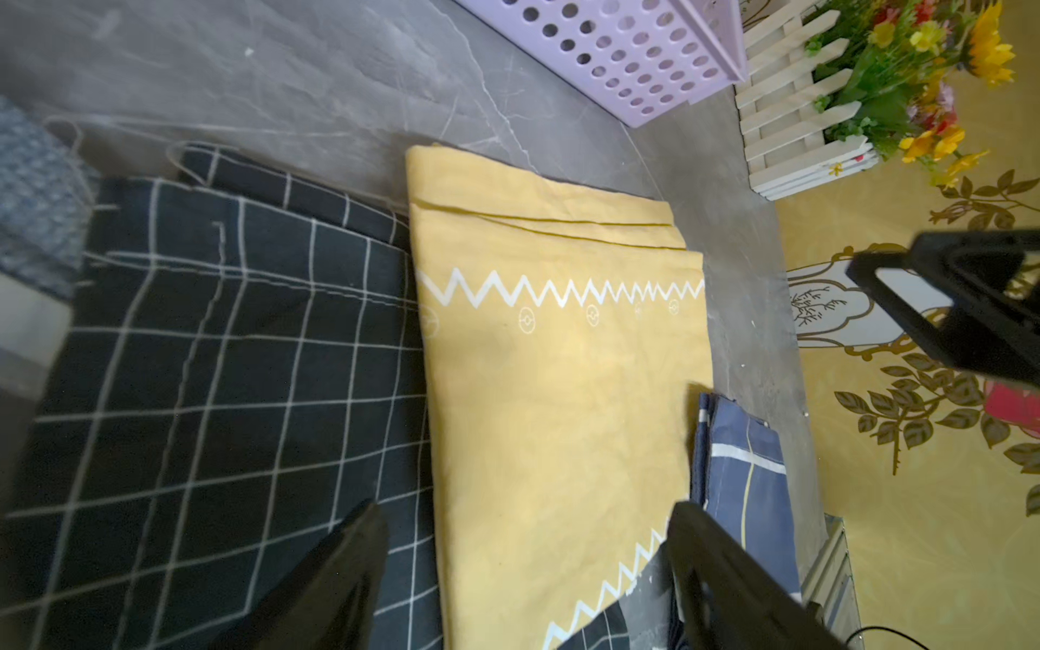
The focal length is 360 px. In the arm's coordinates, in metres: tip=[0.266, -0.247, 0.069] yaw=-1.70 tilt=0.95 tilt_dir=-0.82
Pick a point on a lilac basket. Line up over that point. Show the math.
Lilac basket: at (648, 55)
Spot straight below the gripper: (439, 489)
Offset right in the image ~ 0.118 m
Offset up in the image ~ 0.225 m
Image right, in the arm's axes = (cos(yaw), sin(yaw)) = (cos(-1.70), sin(-1.70)) = (-0.129, -0.992)
Image up, in the arm's axes = (-sin(yaw), cos(yaw)) = (0.992, -0.129)
Move = offset right * image right + offset up * image up = 0.118 * (-0.129, -0.992) + 0.225 * (0.992, -0.129) = (0.208, -0.146) m
Target = tip + move = (0.266, -0.247) + (0.208, -0.146) = (0.474, -0.393) m
Distance to move = sqrt(0.208**2 + (-0.146)**2) = 0.254 m
Lined up before the move (within 0.02 m)? 0.254 >= 0.02, so no
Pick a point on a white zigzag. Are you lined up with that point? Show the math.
White zigzag: at (648, 290)
Spot straight below the gripper: (439, 489)
Offset right in the image ~ 0.148 m
Offset up in the image ~ 0.095 m
Image right, in the arm's axes = (cos(yaw), sin(yaw)) = (cos(-1.70), sin(-1.70)) = (-0.129, -0.992)
Image up, in the arm's axes = (-sin(yaw), cos(yaw)) = (0.992, -0.129)
Move = offset right * image right + offset up * image up = 0.148 * (-0.129, -0.992) + 0.095 * (0.992, -0.129) = (0.075, -0.159) m
Target = tip + move = (0.266, -0.247) + (0.075, -0.159) = (0.341, -0.406) m
Distance to move = sqrt(0.075**2 + (-0.159)**2) = 0.176 m
Lined up (within 0.02 m)? 0.176 >= 0.02, so no
